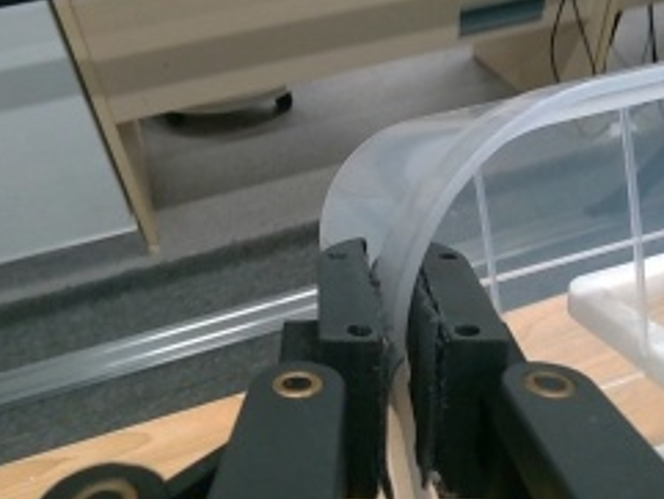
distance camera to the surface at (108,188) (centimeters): 127.8
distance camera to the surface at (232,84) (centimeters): 124.5
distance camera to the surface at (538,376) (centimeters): 7.4
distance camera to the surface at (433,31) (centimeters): 132.0
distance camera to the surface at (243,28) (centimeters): 118.2
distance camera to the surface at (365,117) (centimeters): 176.9
